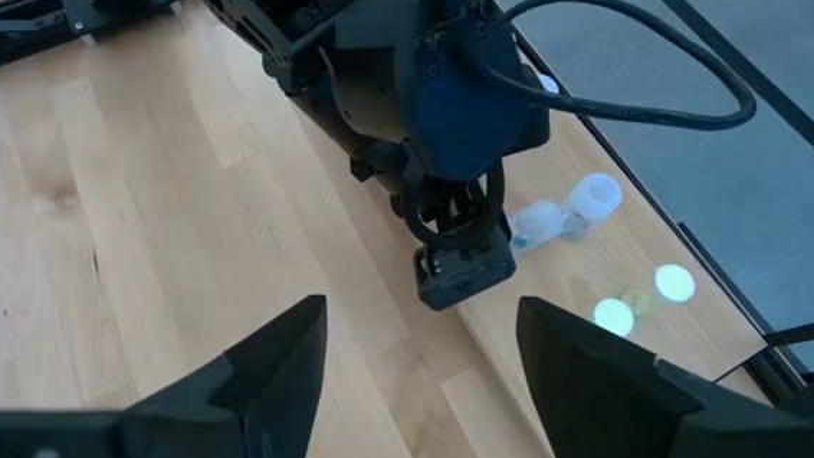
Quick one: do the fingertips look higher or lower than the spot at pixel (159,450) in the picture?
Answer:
higher
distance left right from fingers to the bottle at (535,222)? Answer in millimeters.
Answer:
right 123mm
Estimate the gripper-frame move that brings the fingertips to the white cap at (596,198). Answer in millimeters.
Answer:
right 157mm, down 36mm, forward 241mm
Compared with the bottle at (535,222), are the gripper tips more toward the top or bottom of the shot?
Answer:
bottom
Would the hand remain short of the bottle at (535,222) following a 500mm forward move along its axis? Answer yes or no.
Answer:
no
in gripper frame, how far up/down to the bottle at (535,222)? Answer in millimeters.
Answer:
down 63mm
